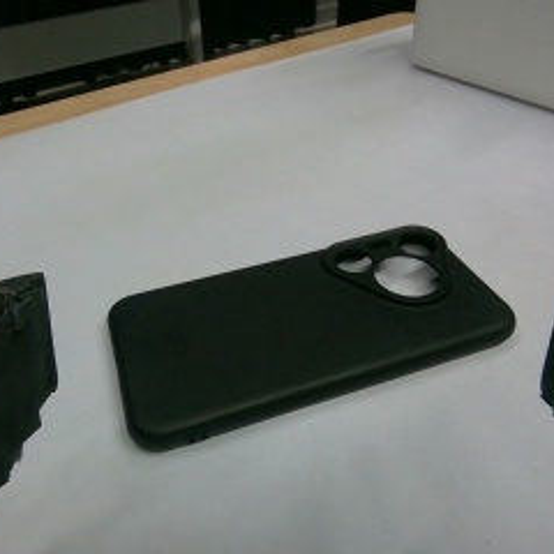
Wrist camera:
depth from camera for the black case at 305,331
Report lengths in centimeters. 20.2 centimetres.
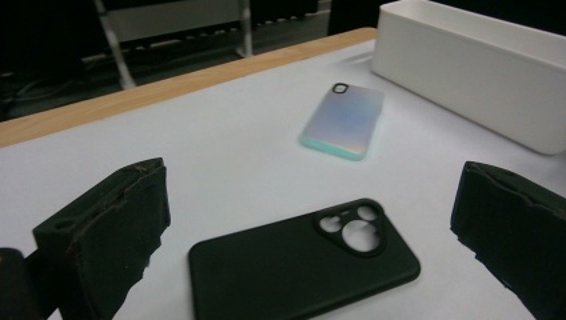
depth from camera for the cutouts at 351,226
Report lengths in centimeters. 23.5 centimetres.
